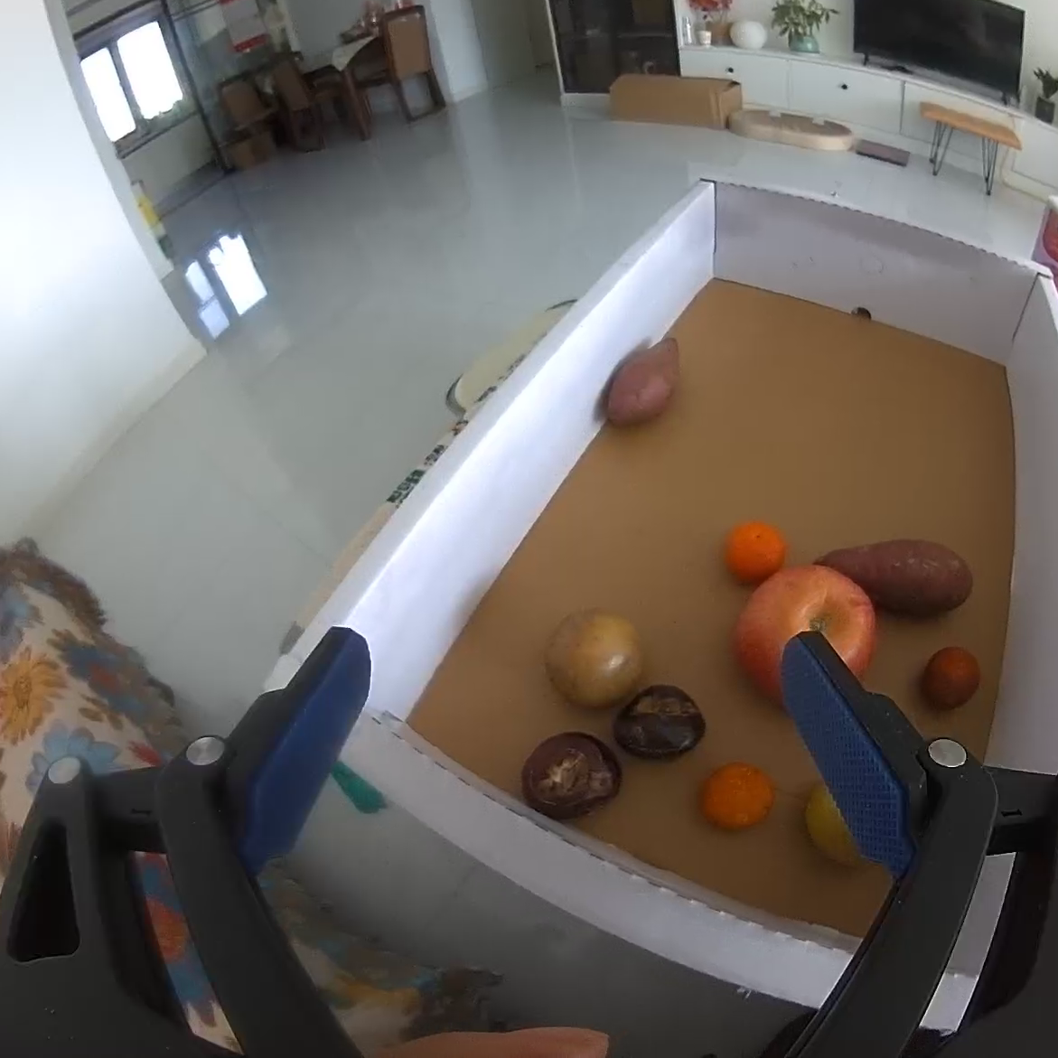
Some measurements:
If the small red-brown fruit at (950, 677) got shoved toward the tan round fruit at (593, 658), would it move to the right from the camera's view? no
To move the view from the tan round fruit at (593, 658) over to the sweet potato at (894, 576), should the frame pan right or left? right
